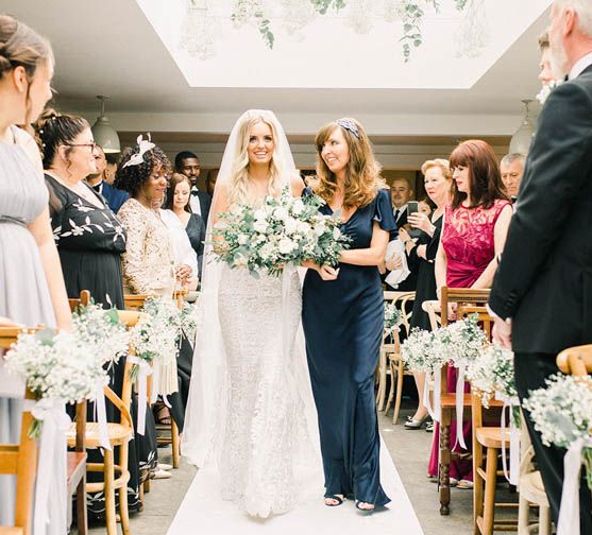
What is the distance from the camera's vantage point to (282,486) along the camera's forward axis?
372 centimetres

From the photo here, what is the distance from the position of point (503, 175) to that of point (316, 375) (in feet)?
7.09

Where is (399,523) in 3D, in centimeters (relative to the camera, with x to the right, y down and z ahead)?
(51, 127, 358)

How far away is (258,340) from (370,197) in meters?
0.95

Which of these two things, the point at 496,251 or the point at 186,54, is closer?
the point at 496,251

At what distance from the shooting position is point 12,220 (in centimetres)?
218

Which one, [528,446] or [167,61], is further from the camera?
[167,61]

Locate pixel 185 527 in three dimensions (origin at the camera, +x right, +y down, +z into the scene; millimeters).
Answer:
(-536, 1259, 3513)

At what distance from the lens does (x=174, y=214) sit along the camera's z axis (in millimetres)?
5630

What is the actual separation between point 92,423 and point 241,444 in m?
0.85

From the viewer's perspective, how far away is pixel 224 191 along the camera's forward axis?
13.2ft

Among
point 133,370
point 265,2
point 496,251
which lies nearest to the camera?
point 133,370

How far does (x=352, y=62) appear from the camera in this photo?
8290mm

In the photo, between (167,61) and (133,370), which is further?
(167,61)

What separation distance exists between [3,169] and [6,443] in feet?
2.60

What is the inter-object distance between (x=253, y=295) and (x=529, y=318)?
6.67ft

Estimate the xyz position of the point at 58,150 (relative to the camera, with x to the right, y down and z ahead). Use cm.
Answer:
(-110, -54, 340)

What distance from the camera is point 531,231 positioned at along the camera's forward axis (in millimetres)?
1999

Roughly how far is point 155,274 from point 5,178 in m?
2.09

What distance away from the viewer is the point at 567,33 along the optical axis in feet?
6.85

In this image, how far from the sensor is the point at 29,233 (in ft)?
7.36

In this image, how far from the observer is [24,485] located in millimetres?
1760

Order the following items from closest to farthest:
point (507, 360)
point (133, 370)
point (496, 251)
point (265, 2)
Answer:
1. point (507, 360)
2. point (133, 370)
3. point (496, 251)
4. point (265, 2)
